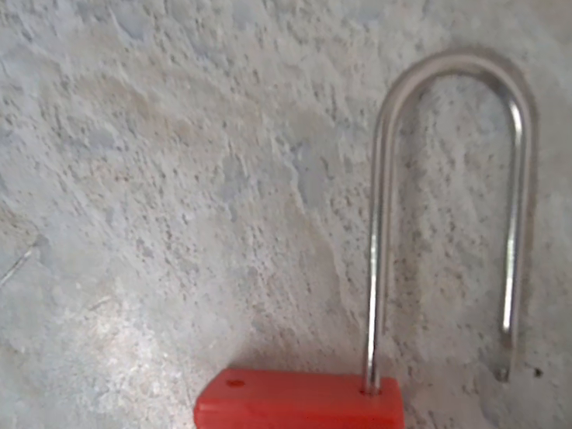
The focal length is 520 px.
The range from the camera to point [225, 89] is 4.3 in.
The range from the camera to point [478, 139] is 4.0 in.
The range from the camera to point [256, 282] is 4.4 in.
